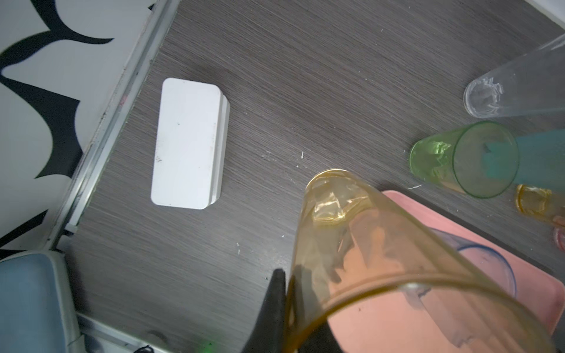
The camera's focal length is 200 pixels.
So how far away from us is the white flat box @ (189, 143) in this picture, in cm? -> About 23.4cm.
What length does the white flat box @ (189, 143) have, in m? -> 0.140m.
